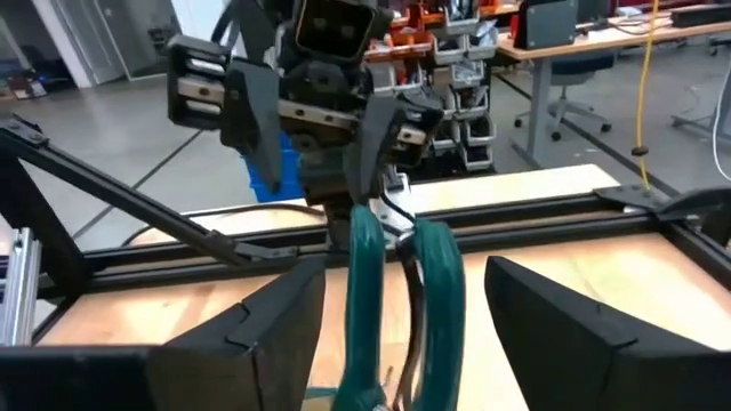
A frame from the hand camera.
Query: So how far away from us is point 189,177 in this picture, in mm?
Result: 2922
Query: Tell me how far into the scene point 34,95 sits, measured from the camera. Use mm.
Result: 5224
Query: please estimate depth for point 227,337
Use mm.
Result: 60
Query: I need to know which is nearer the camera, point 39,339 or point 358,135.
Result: point 358,135
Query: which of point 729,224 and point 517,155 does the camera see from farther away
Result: point 517,155
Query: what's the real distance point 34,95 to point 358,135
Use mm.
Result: 7069
